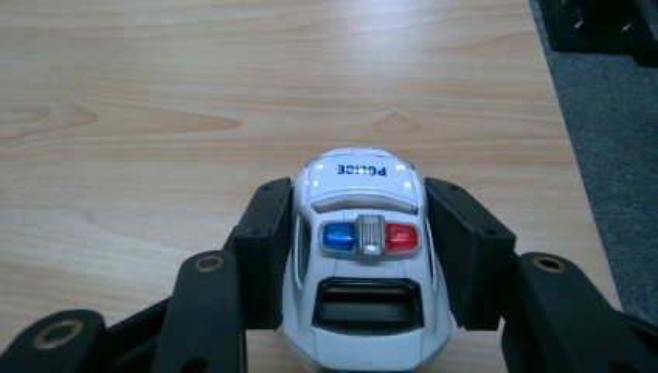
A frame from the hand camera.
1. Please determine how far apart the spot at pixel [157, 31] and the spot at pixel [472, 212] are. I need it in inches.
7.8 inches.
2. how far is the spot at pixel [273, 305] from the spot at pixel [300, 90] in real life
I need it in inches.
4.7 inches.
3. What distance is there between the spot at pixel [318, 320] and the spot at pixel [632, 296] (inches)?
37.4 inches.
